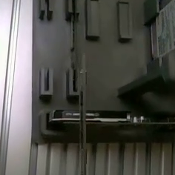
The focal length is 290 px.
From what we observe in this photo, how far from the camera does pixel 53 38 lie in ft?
1.294

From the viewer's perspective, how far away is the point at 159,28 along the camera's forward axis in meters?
0.399

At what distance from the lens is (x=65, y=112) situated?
0.309 metres

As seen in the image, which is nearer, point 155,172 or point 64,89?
point 64,89

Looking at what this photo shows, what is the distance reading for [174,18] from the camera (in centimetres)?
36.5

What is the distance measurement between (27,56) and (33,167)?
147 millimetres

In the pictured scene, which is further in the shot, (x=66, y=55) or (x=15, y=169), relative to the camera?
(x=66, y=55)

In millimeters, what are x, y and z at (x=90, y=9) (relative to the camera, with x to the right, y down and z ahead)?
(3, -105, 410)

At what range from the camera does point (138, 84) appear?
1.117 feet

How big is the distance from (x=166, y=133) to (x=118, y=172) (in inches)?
3.21

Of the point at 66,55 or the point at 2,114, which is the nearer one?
the point at 2,114

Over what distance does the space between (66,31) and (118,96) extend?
0.112 metres

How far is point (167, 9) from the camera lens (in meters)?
0.383

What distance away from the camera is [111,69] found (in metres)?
0.406

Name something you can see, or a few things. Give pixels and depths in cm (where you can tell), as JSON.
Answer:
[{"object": "ram", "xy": [81, 120]}, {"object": "grey holder", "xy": [55, 31], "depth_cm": 39.7}]

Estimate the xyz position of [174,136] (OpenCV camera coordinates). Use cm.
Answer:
(12.0, 6.9, 41.1)

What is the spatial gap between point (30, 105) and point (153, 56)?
0.179 metres

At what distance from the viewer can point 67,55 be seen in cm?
39.3
